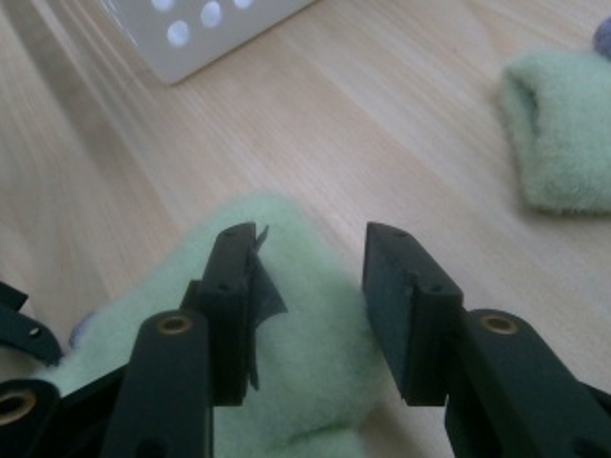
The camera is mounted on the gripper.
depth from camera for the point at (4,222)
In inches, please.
Somewhere near 5.9 in.
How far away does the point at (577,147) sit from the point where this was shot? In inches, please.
I'd estimate 4.9 in.
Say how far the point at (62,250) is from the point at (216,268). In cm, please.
They're about 9.5 cm apart.
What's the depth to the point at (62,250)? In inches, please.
Looks like 5.6 in.
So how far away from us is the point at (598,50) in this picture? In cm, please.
Close to 14.2 cm.
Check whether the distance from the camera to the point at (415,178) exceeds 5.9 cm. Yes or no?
yes
